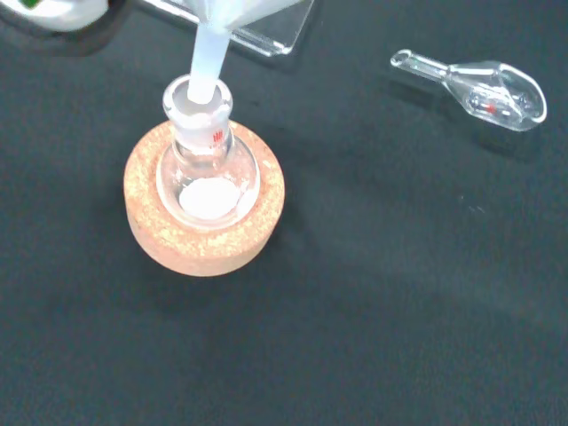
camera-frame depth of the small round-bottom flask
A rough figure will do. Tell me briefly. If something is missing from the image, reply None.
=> About 24 cm.
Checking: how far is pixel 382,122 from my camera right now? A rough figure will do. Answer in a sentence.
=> That's 34 cm.
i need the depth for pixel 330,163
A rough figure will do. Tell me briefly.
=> Around 32 cm.
